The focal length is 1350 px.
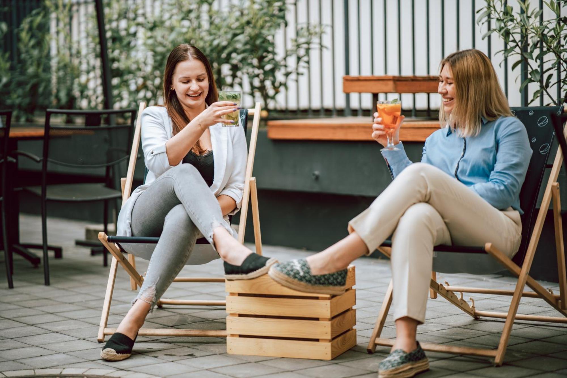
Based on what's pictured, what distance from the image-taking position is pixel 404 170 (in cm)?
529

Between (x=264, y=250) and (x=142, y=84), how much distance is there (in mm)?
2766

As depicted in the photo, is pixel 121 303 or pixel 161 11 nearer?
pixel 121 303

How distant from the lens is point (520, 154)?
18.6 ft

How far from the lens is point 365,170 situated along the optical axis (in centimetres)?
961

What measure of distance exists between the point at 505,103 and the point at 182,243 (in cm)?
155

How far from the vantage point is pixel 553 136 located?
6.27m

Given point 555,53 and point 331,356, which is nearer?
point 331,356

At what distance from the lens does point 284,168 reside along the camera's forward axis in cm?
1052

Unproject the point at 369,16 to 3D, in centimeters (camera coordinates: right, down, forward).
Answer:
(69, -138, 1080)

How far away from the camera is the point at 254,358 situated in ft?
18.5

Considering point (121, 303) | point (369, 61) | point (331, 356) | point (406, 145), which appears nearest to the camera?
point (331, 356)

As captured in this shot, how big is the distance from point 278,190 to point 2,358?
540cm

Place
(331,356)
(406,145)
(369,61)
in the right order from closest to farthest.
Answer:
(331,356) → (406,145) → (369,61)

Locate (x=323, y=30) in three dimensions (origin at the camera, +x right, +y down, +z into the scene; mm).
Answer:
(338, -1322, 11314)

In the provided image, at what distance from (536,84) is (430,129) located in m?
0.86

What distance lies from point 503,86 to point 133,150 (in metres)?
3.51

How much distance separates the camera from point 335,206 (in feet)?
33.9

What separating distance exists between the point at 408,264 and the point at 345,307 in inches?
28.7

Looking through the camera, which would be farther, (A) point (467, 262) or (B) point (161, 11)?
(B) point (161, 11)

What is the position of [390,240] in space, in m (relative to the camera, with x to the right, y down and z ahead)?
(0.45, 0.22, 5.76)

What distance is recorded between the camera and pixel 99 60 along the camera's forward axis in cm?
1462

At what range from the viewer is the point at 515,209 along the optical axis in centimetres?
583
